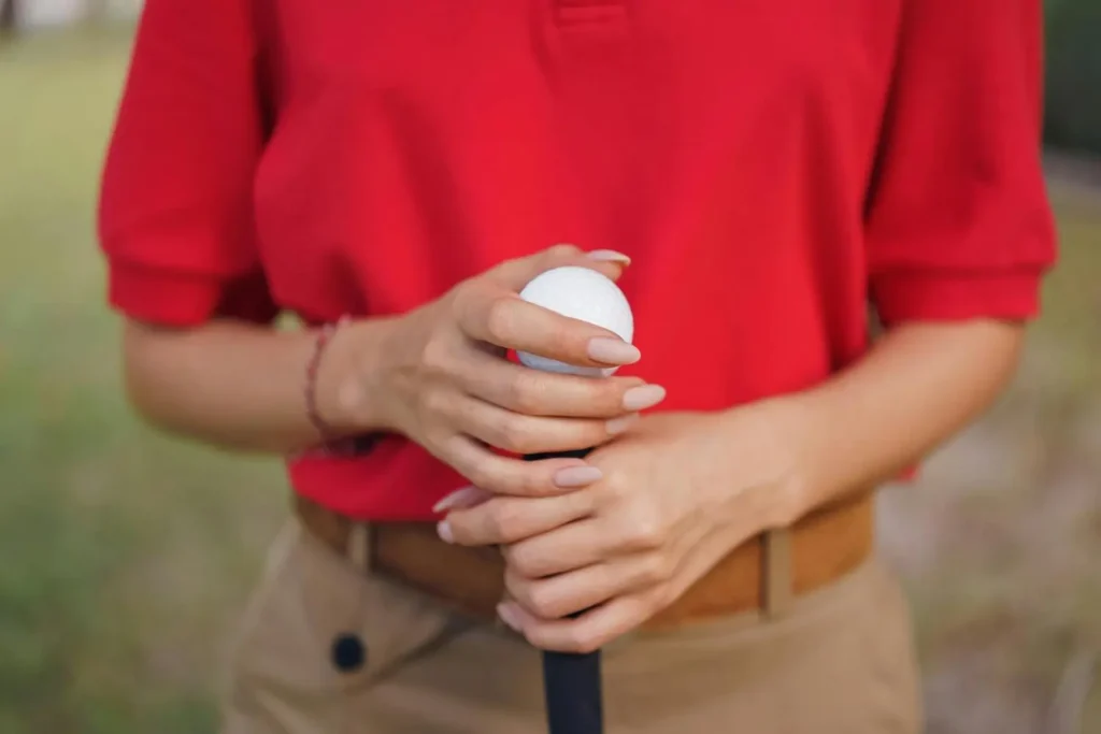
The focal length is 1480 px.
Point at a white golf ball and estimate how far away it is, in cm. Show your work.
Location: (581, 307)
Edge pixels: (561, 268), (606, 375)
Apparent span = √((606 - 561)² + (375 - 268)²) = 116 px
True span ≈ 4.4 cm
Distance = focal length · true span / apparent span = 1480 · 4.4 / 116 = 56.1 cm
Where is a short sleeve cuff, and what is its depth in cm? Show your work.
Location: (185, 296)
Edge pixels: (108, 287), (277, 310)
Apparent span = √((277 - 108)² + (310 - 287)²) = 171 px
True span ≈ 8.0 cm
Distance = focal length · true span / apparent span = 1480 · 8.0 / 171 = 69.2 cm
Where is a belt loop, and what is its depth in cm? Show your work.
Location: (776, 572)
Edge pixels: (775, 616), (777, 529)
Apparent span = √((777 - 775)² + (616 - 529)²) = 87 px
True span ≈ 4.1 cm
Distance = focal length · true span / apparent span = 1480 · 4.1 / 87 = 69.7 cm
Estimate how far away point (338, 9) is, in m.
0.64
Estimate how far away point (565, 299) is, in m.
0.56
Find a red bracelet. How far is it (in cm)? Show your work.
Location: (313, 378)
Edge pixels: (322, 441), (326, 324)
Apparent span = √((326 - 322)² + (441 - 324)²) = 117 px
True span ≈ 5.4 cm
Distance = focal length · true span / apparent span = 1480 · 5.4 / 117 = 68.3 cm
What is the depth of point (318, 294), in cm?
68.8
